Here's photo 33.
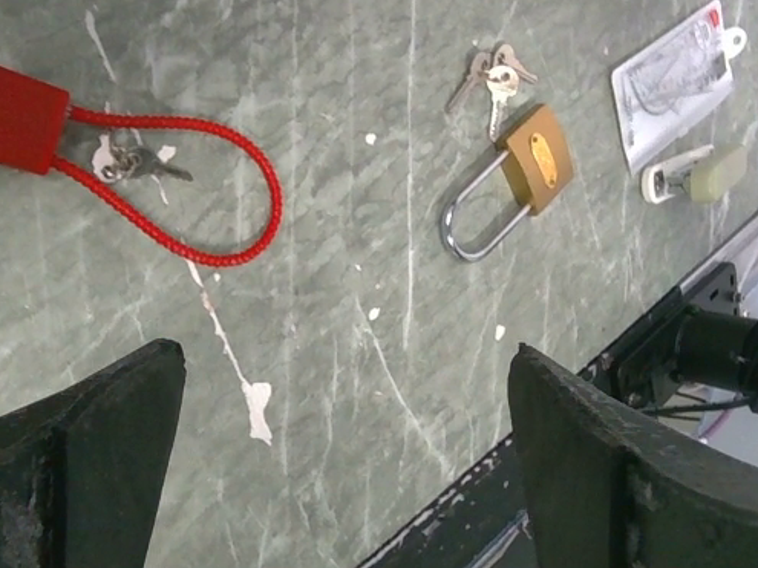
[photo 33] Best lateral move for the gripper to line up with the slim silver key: right.
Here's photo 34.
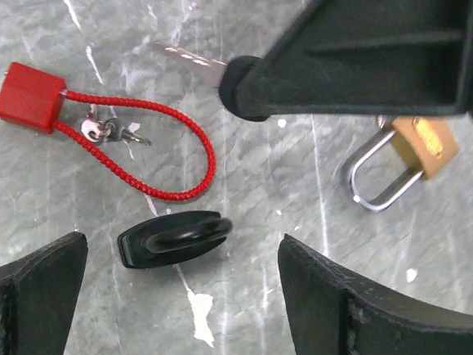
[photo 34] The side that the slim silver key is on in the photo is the left.
